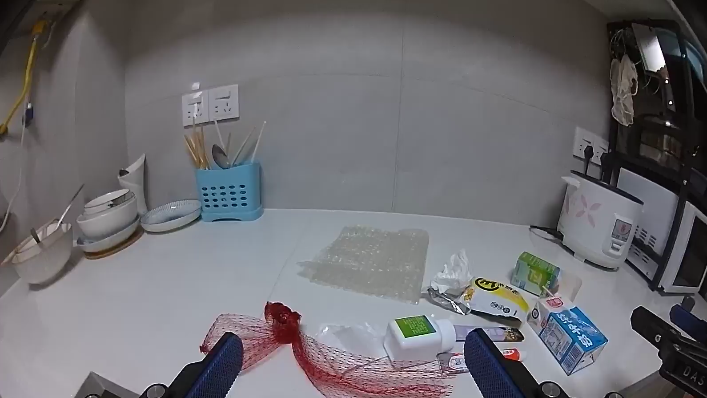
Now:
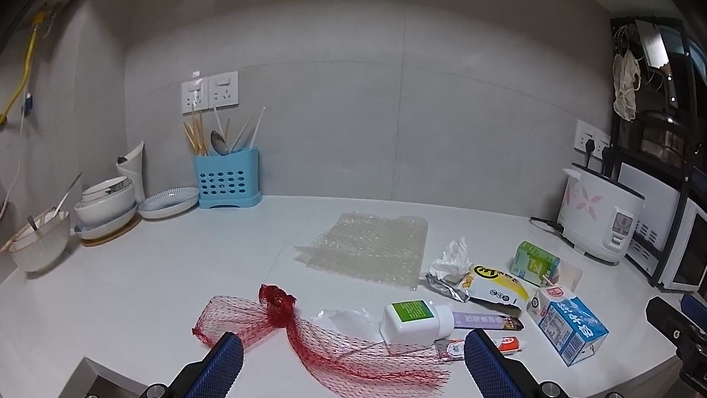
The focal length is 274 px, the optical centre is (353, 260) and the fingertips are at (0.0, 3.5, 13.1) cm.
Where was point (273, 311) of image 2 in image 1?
[279, 328]
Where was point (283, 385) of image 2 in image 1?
out of view
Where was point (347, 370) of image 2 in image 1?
[352, 385]
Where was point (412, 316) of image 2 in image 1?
[414, 331]
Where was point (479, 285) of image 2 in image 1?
[480, 297]
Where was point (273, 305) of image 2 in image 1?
[279, 322]
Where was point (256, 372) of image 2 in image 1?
[262, 387]
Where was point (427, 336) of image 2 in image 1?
[430, 351]
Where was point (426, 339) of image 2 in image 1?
[428, 354]
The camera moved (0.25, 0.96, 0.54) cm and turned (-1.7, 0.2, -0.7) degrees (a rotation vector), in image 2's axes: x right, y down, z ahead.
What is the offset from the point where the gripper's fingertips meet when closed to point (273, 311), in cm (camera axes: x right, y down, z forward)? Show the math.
Match in image 1: (279, 328)
Lens distortion: small
Corrected for the turn = (279, 328) rotated by (1.7, -0.2, 0.7) degrees = (278, 319)
Shift in y = 319 - 311 = 8 px, too small to triangulate
Estimated depth ≈ 28.2 cm
Right of the camera ≈ -8.5 cm
Down from the camera ≈ 5.4 cm
Offset = (right, down, depth) - fingertips = (-8.5, 5.4, 28.2) - (0.0, 3.5, 13.1) = (-8.5, 1.9, 15.1) cm
Between the fingers? no
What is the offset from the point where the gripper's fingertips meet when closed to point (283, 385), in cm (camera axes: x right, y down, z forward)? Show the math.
Match in image 1: out of view, so can't triangulate
Estimated depth ≈ 22.2 cm
Right of the camera ≈ -6.2 cm
Down from the camera ≈ 11.2 cm
Offset = (right, down, depth) - fingertips = (-6.2, 11.2, 22.2) - (0.0, 3.5, 13.1) = (-6.2, 7.7, 9.1) cm
Between the fingers? no
